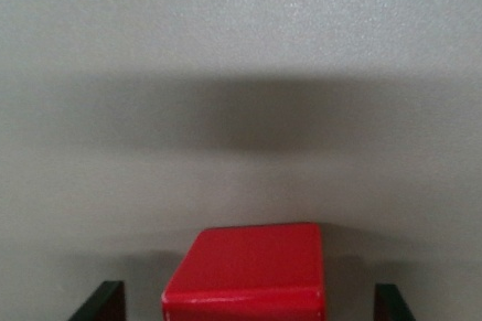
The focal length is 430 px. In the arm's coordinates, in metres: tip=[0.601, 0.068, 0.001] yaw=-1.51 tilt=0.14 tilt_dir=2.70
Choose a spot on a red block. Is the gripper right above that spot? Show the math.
Red block: at (244, 311)
Where the gripper would land: (251, 293)
Gap right in the picture ~ 0.004 m
Gap up in the picture ~ 0.020 m (as if seen from straight overhead; perspective puts the point's pixel below the landing spot)
Picture right, in the arm's axes = (cos(yaw), sin(yaw)) = (cos(-1.51), sin(-1.51)) = (0.061, -0.998)
Picture up, in the arm's axes = (-sin(yaw), cos(yaw)) = (0.998, 0.061)
Move = gap right * picture right + gap up * picture up = 0.004 * (0.061, -0.998) + 0.020 * (0.998, 0.061) = (0.020, -0.003) m
Goal = tip + move = (0.601, 0.068) + (0.020, -0.003) = (0.621, 0.065) m
Length of the move = sqrt(0.020**2 + (-0.003)**2) = 0.02022 m
Lined up (within 0.02 m)? 0.02022 >= 0.02, so no
